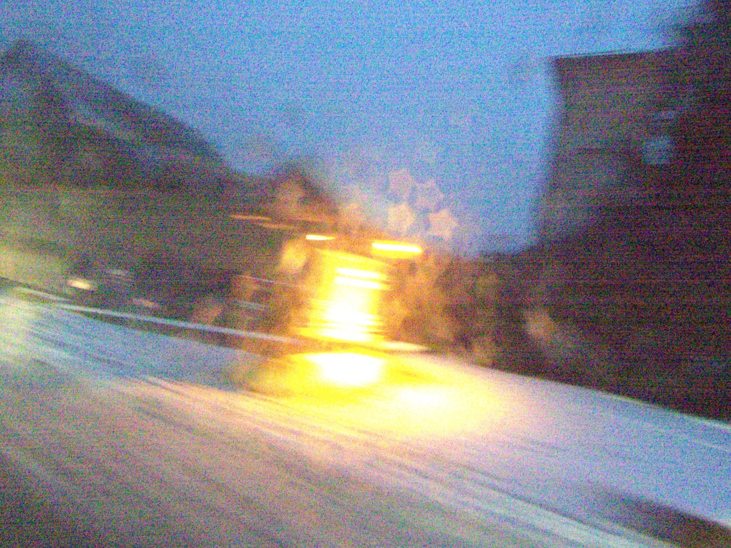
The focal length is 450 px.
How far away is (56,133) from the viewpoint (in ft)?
57.8

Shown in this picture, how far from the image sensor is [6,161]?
18.8 metres

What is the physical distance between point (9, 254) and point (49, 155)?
486 centimetres

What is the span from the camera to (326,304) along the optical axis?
19.2 ft

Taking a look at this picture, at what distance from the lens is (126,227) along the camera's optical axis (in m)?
15.6

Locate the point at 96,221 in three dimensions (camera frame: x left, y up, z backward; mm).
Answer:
(9497, 1787, -16288)

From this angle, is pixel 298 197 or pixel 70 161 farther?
pixel 70 161

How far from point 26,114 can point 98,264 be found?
34.2 feet

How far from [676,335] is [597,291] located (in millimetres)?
1572

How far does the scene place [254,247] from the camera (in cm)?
1309

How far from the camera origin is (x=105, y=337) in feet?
24.5

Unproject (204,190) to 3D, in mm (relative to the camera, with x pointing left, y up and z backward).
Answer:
(4918, 2465, -14074)

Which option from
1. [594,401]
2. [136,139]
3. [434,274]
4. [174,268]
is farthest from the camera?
[136,139]

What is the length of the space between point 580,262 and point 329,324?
5295 mm

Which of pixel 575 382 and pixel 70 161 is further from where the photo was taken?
pixel 70 161

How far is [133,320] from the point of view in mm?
9497

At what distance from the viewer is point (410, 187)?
605 centimetres

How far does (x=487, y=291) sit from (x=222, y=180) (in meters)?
8.91

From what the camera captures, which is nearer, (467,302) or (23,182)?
(467,302)

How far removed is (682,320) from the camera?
671 cm

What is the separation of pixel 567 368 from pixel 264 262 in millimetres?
8265

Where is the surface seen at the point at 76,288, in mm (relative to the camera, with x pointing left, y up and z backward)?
(7827, -392, -12463)

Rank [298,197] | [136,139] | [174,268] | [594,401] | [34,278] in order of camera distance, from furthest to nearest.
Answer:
[34,278] → [136,139] → [174,268] → [594,401] → [298,197]
